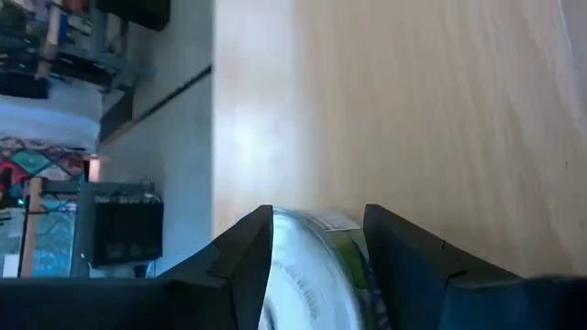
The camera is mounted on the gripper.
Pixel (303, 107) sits 0.154 metres from the camera.
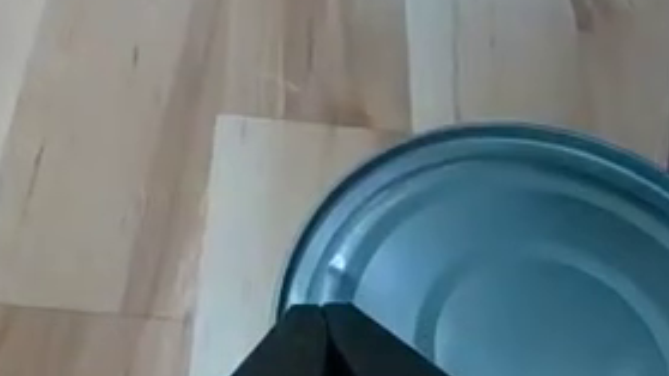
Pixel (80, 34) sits 0.175 metres from the camera.
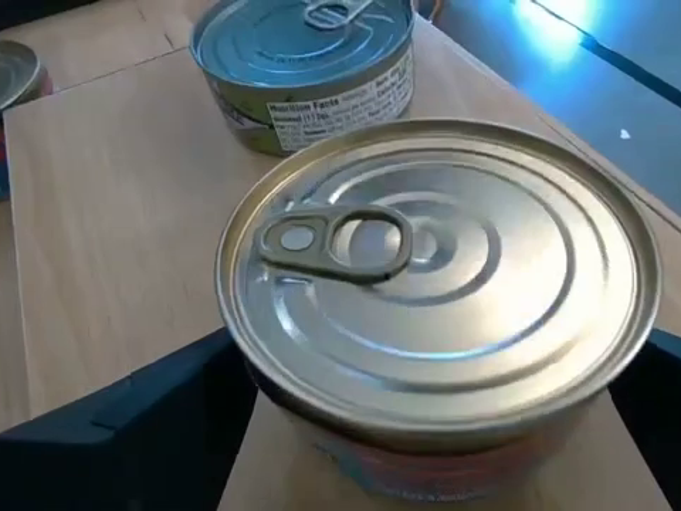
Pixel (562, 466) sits 0.106 metres from the camera.
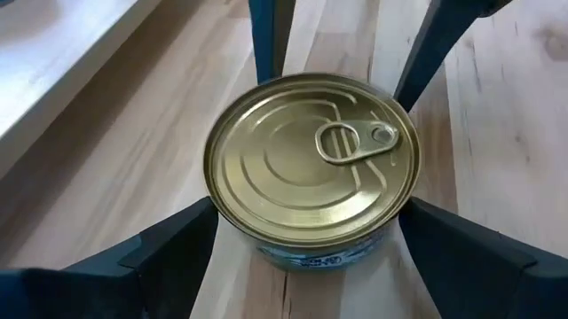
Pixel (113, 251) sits 0.064 metres from the camera.
